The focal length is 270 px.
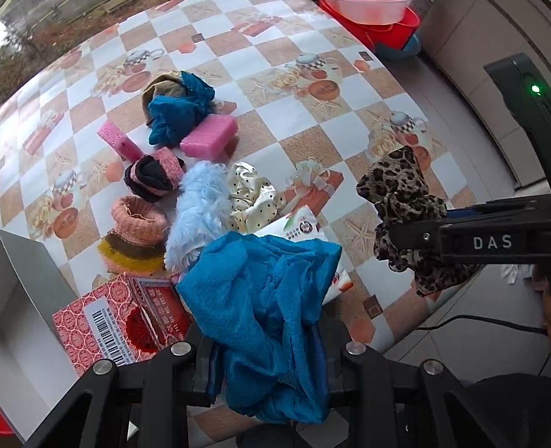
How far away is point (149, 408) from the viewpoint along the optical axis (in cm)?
4.8

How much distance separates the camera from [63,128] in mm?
312

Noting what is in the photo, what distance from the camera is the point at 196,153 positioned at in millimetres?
285

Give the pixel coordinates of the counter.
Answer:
[317,145]

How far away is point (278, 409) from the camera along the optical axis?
78 millimetres

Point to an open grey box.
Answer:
[11, 304]

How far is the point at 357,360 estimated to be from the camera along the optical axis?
0.070 meters

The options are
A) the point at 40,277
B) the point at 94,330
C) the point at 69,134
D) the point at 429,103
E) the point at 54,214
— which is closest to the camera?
the point at 94,330

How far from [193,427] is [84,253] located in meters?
0.262

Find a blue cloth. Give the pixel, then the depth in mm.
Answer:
[269,309], 80 mm

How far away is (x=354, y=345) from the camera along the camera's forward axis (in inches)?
3.03

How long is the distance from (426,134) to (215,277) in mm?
425

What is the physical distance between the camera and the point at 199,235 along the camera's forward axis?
20.2 centimetres

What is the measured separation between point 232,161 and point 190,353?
28.1cm

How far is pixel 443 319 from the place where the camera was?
34.56 inches

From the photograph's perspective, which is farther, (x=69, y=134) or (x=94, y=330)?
(x=69, y=134)

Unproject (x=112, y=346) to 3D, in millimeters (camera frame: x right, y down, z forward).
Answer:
(-103, 77, 132)

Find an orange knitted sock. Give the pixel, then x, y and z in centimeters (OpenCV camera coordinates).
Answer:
[138,222], at (-14.2, -0.2, 24.8)

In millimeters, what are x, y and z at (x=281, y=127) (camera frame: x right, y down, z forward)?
(9, -131, 342)

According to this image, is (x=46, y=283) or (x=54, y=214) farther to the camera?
(x=54, y=214)

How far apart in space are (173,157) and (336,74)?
0.288 metres
